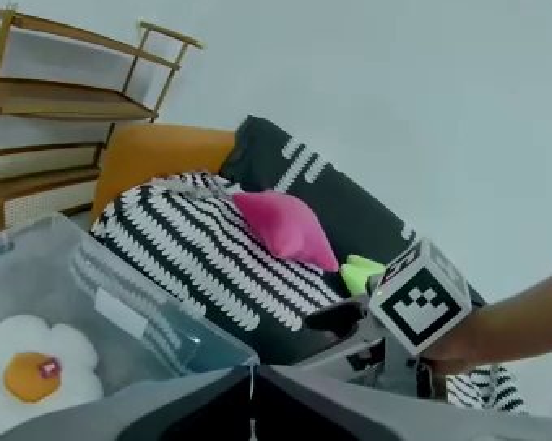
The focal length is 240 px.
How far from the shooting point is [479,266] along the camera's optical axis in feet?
3.160

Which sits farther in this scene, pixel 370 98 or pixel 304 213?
pixel 370 98

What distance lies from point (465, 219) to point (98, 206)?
1355 millimetres

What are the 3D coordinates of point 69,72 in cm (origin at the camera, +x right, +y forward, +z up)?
(-84.2, 74.3, 65.2)

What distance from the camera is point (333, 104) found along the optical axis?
0.993 m

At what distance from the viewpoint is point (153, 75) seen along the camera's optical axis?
1079mm

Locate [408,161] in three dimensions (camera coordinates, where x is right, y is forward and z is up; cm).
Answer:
(55.5, 96.6, 25.5)

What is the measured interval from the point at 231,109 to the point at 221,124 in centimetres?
8.5

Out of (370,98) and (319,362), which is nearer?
(319,362)

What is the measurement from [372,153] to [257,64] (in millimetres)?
649

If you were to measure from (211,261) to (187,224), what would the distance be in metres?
0.123

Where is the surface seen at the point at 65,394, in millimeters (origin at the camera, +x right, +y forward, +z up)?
(-476, 354, -390)

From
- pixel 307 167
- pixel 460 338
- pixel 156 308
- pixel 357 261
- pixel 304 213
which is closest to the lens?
pixel 460 338

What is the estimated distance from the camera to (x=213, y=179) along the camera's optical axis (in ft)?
3.028

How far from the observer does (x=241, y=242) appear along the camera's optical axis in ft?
2.185

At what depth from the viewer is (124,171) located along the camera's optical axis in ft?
1.806

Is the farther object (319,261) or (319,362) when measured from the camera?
(319,261)

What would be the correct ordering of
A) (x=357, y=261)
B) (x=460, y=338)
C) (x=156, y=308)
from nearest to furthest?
(x=460, y=338) < (x=156, y=308) < (x=357, y=261)

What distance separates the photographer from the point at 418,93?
88.9cm

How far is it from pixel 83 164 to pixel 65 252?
2.710ft

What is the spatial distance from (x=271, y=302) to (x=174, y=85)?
1.215 metres

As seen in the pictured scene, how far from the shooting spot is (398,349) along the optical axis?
200 millimetres

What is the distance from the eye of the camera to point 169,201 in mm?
614
